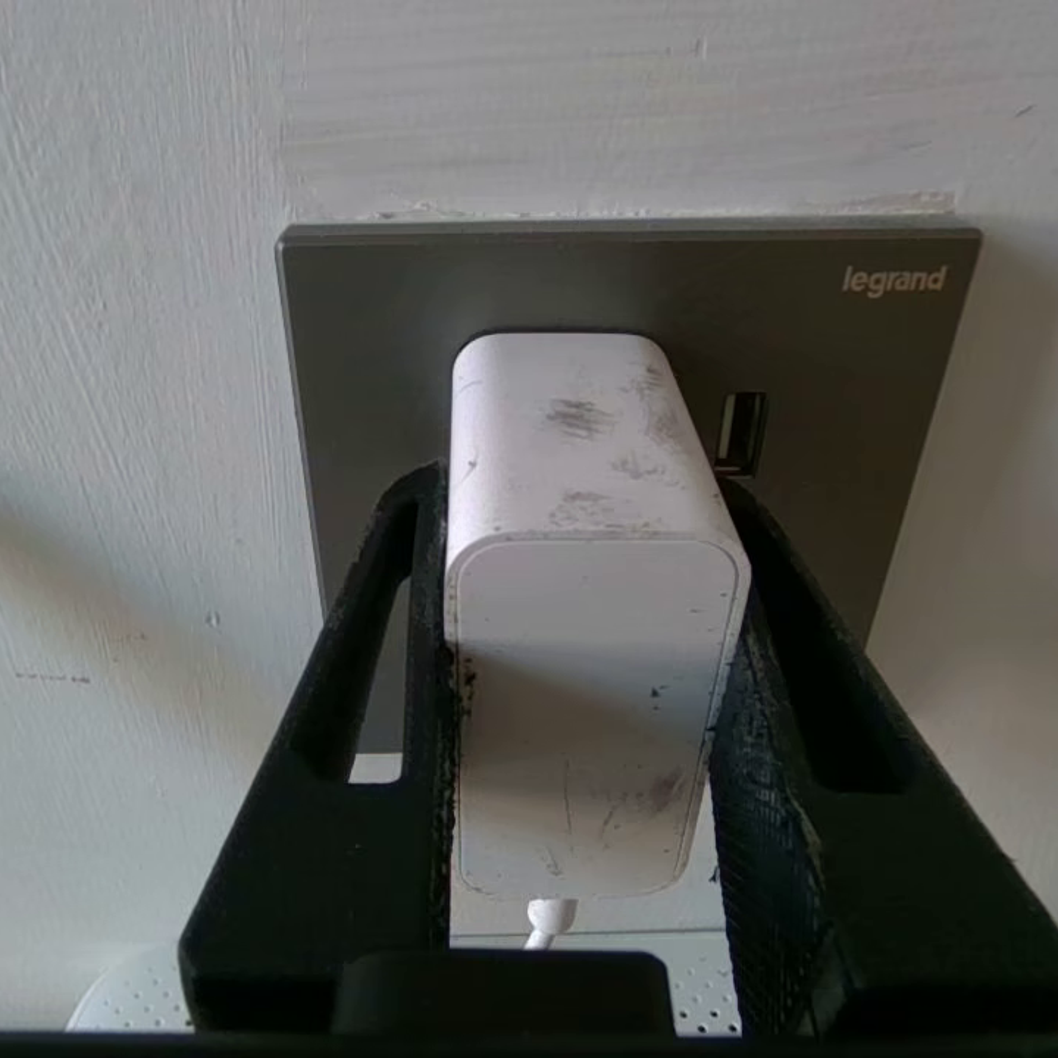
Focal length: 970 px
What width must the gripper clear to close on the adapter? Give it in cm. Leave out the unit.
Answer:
2.9
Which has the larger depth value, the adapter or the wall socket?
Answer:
wall socket
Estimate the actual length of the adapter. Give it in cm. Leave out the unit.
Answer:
7.1
